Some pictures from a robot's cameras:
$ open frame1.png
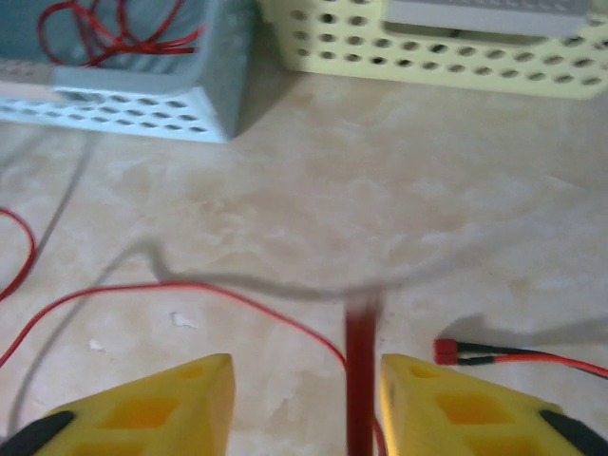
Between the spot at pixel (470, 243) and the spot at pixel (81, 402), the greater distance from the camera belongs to the spot at pixel (470, 243).
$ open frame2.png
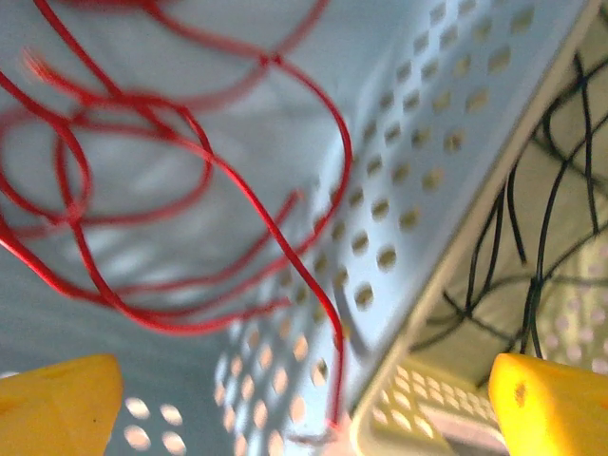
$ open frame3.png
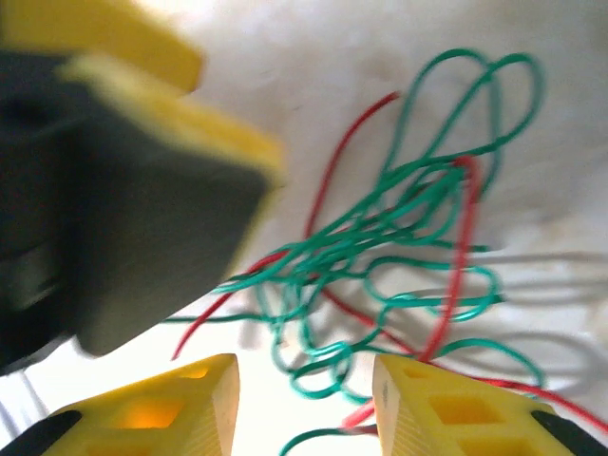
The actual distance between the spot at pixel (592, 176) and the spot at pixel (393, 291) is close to 8.9 cm.
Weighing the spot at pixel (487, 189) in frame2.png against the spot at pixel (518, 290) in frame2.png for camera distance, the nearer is the spot at pixel (487, 189) in frame2.png.
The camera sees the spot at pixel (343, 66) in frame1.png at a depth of 22.3 cm.
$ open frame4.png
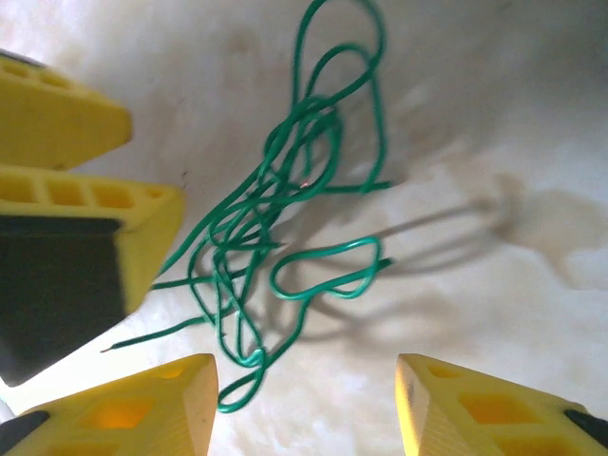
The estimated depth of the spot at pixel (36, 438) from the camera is 5.7 cm.
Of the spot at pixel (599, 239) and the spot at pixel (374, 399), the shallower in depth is the spot at pixel (599, 239).
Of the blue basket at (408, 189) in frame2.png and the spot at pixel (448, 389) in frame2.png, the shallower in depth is the blue basket at (408, 189) in frame2.png.
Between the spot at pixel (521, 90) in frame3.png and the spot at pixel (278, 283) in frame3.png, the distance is 13.1 cm.
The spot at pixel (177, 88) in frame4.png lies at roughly 18.6 cm from the camera.
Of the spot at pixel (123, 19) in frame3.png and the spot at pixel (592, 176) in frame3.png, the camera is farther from the spot at pixel (592, 176) in frame3.png.
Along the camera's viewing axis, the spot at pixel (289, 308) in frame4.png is 16.5 cm out.
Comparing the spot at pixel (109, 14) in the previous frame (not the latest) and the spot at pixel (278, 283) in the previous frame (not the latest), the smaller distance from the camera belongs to the spot at pixel (109, 14) in the previous frame (not the latest).
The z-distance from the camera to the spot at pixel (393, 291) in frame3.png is 16.4 cm.
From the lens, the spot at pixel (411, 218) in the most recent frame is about 14.6 cm away.
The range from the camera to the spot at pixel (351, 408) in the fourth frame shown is 15.5 cm.
